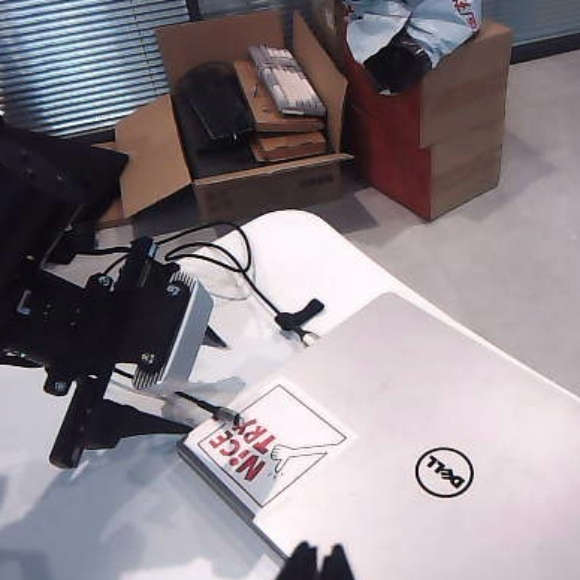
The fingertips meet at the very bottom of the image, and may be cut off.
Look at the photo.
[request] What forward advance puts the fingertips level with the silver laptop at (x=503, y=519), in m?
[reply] 0.243
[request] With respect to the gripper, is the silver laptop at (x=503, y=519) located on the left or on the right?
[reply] right
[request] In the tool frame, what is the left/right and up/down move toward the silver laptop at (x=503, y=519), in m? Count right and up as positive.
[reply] (0.079, -0.264)
